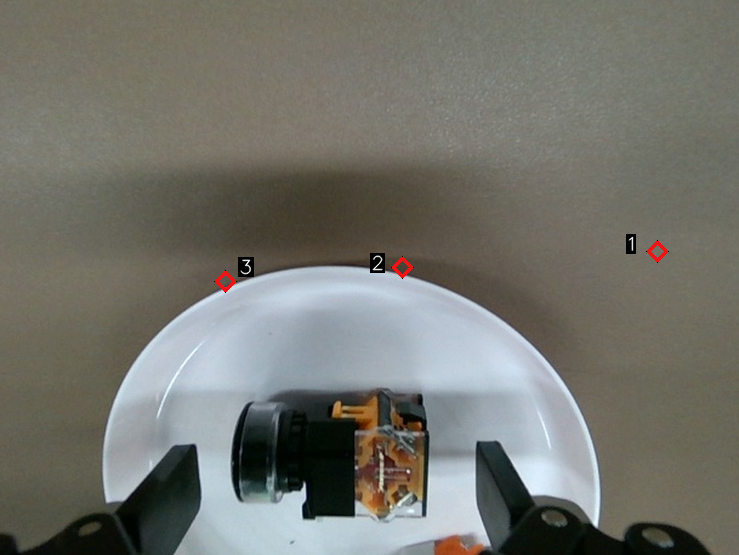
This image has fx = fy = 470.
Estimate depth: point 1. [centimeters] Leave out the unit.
16.3
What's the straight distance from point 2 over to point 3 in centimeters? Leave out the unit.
6.7
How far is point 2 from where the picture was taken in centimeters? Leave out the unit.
17.2
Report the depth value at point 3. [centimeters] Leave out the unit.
17.8
